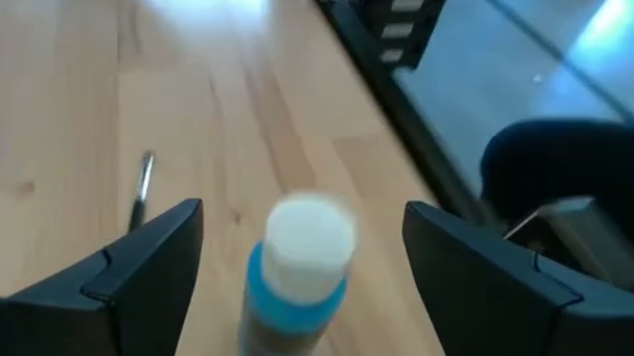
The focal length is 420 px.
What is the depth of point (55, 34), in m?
0.340
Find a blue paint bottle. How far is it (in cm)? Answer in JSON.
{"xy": [301, 256], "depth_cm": 11.5}
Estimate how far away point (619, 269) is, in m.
0.172
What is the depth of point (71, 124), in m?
0.274
